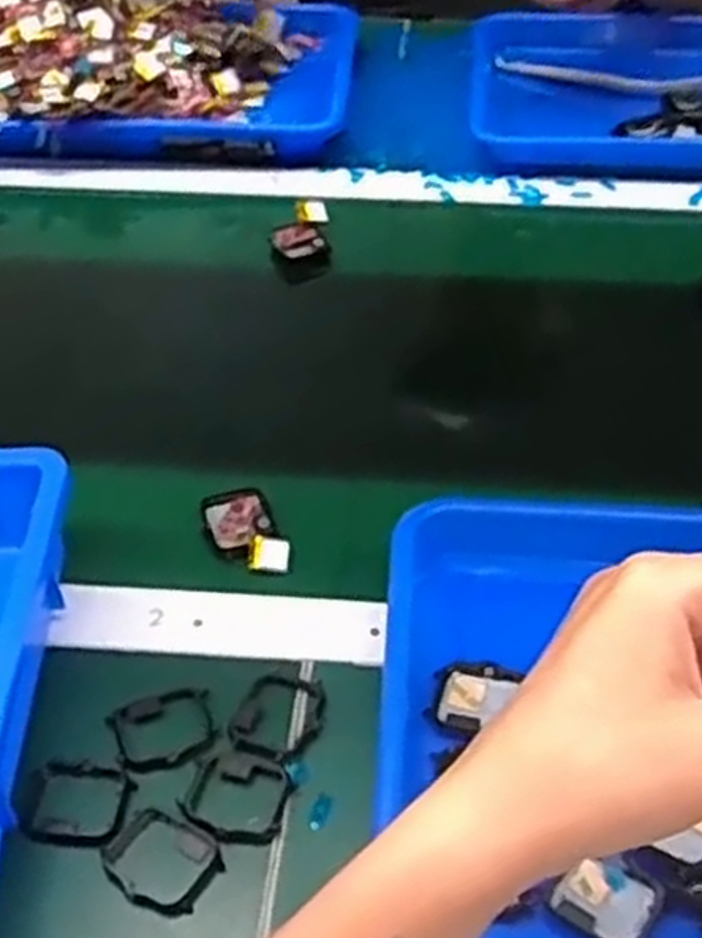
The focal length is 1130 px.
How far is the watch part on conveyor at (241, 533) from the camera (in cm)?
60.3
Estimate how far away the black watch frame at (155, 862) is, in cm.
48.3
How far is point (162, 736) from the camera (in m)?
0.520
